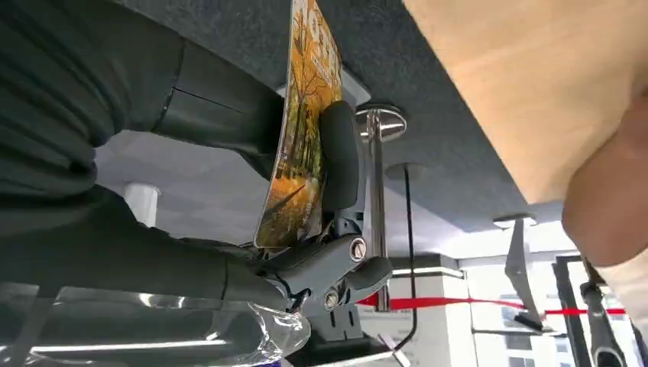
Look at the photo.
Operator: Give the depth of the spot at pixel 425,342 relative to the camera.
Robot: 463 centimetres
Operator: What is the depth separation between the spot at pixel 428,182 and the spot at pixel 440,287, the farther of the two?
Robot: 245 centimetres
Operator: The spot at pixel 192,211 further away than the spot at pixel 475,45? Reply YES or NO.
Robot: YES
